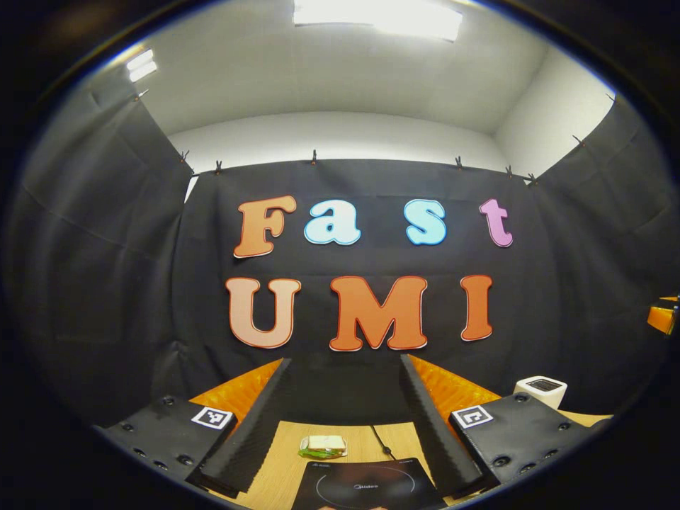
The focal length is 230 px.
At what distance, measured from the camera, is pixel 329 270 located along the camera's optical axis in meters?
0.803

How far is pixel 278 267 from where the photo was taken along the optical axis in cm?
82.4

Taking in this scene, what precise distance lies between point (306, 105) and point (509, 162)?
7.940ft

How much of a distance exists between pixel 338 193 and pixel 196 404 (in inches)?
38.23

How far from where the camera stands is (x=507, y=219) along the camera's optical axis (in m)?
0.852

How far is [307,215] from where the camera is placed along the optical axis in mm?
910

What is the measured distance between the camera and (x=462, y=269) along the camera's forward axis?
0.770 m

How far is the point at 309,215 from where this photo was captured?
909mm

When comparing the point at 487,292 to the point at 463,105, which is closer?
the point at 487,292

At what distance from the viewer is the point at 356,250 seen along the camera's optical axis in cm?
82.8

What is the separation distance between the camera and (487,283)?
0.739 metres

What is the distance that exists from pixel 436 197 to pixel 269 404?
101.9 cm

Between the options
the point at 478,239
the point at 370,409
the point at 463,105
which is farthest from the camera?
the point at 463,105

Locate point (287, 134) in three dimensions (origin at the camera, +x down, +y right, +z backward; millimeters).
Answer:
(-1340, -508, -1883)

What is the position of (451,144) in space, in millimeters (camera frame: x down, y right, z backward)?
(-1332, 1185, -1933)

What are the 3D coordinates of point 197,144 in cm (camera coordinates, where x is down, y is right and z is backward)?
(-139.3, -157.5, -184.5)

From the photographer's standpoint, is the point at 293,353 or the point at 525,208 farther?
the point at 525,208

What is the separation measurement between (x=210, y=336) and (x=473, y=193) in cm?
136.0

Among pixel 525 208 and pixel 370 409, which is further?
pixel 525 208

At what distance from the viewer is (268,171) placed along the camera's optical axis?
1.024m

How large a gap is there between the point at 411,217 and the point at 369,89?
1.927 m

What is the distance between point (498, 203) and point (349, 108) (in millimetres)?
1980

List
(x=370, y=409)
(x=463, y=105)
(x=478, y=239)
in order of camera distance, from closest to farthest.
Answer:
(x=370, y=409) → (x=478, y=239) → (x=463, y=105)
